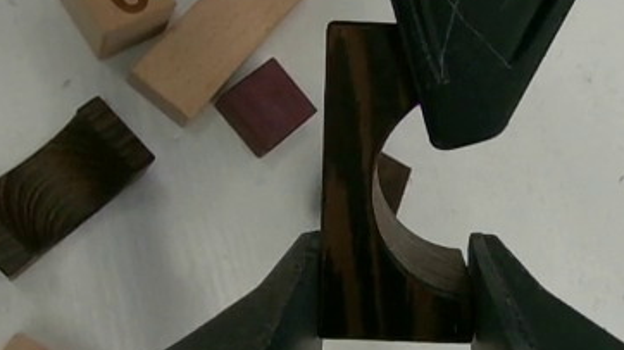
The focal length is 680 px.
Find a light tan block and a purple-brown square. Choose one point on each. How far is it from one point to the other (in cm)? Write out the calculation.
Light tan block: at (185, 69), depth ~ 26.0 cm
Purple-brown square: at (266, 106), depth ~ 27.3 cm
Difference across the image ~ 3.1 cm
Depth difference = 27.3 - 26.0 = 1.3 cm
Straight-line distance = sqrt(difference across the image**2 + depth difference**2) = sqrt(3.1**2 + 1.3**2) = 3.4 cm
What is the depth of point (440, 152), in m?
0.324
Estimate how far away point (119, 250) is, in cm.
24.7
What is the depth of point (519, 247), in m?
0.333
